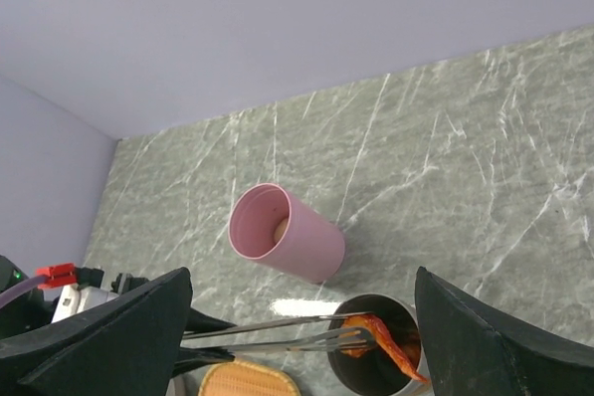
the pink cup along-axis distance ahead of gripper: 239 mm
